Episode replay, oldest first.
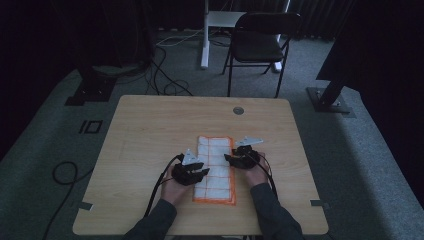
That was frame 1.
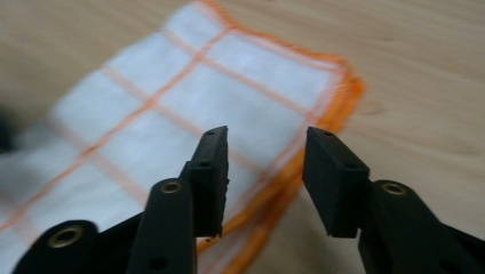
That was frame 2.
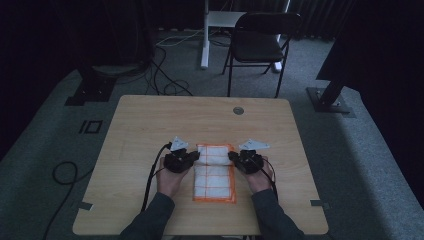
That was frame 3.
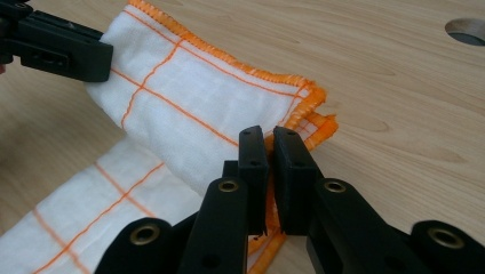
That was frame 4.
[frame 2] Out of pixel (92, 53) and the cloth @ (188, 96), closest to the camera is the cloth @ (188, 96).
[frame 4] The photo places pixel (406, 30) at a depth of 0.261 meters.
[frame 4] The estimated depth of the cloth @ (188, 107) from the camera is 0.119 meters.
